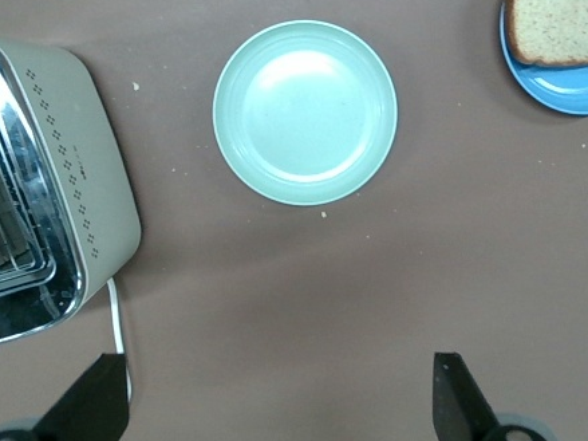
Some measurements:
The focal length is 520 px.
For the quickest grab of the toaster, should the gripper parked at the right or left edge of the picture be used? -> Left
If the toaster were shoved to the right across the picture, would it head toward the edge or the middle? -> The middle
